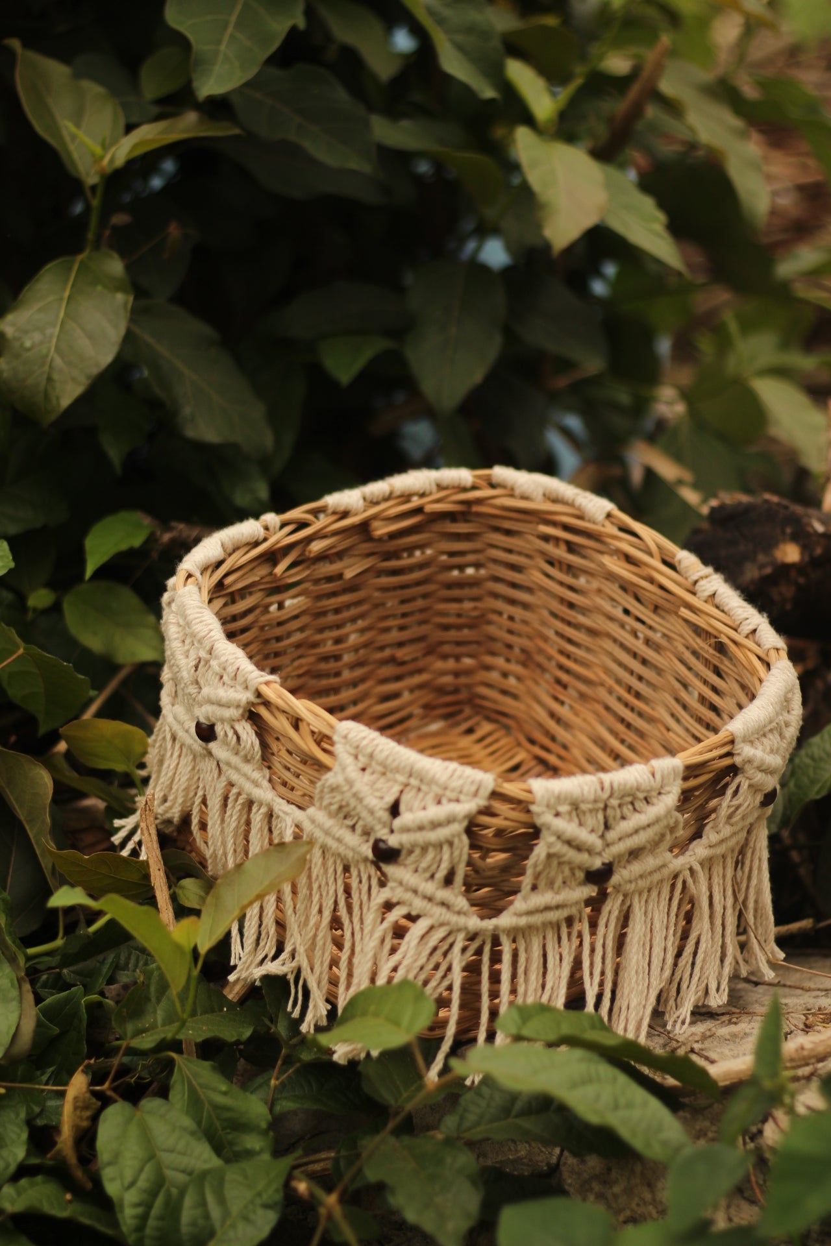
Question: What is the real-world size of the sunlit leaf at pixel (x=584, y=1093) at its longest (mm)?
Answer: 90 mm or so.

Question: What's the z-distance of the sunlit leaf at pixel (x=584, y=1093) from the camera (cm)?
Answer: 59.0 cm, roughly.

